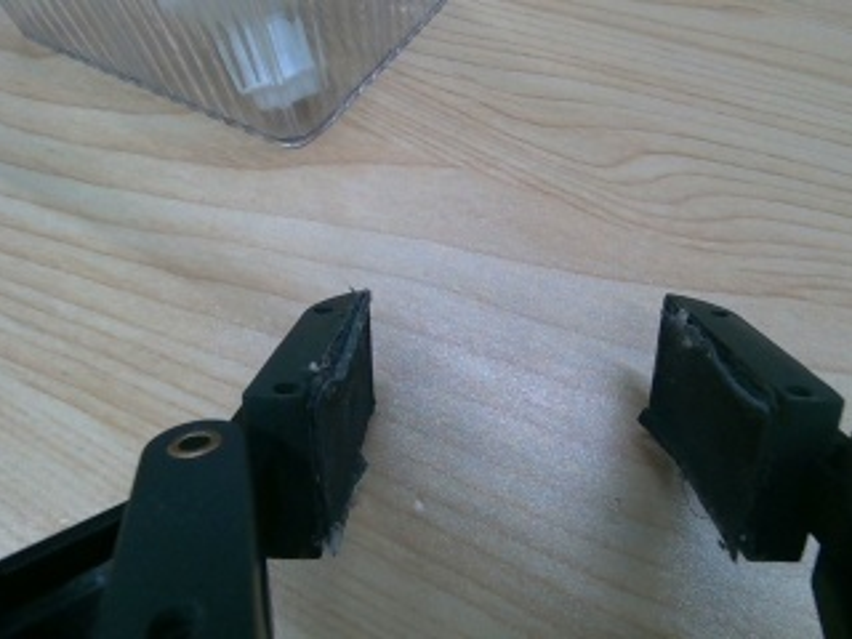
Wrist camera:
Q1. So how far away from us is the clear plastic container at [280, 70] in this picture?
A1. Roughly 12.3 cm.

